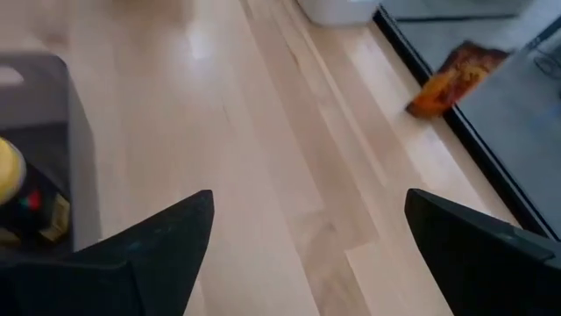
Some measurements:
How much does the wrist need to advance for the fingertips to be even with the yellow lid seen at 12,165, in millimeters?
The yellow lid seen at 12,165 is 50 millimeters ahead.

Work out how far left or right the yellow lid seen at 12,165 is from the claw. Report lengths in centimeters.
It comes to 16.1 centimeters to the left.

